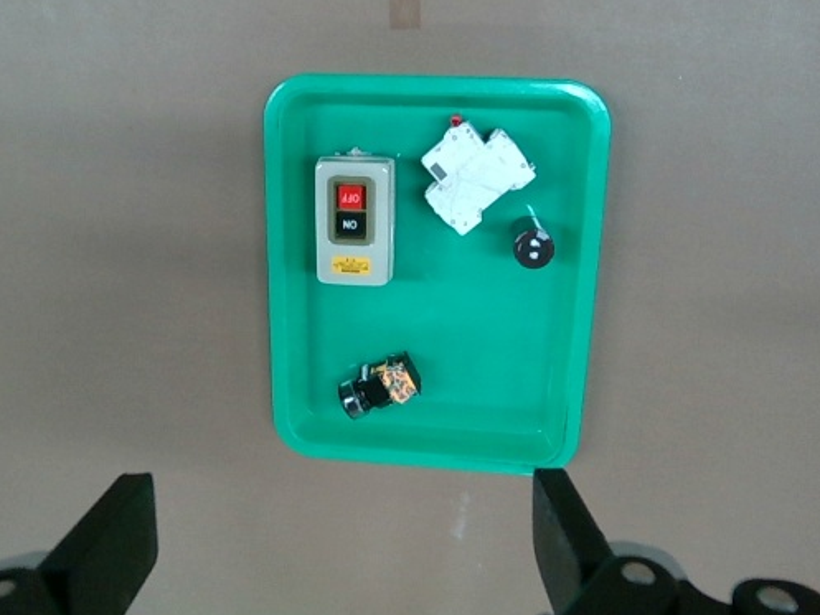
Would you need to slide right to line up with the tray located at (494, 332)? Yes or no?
Yes.
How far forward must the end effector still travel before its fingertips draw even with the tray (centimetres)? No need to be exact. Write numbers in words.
Thirty-eight centimetres.
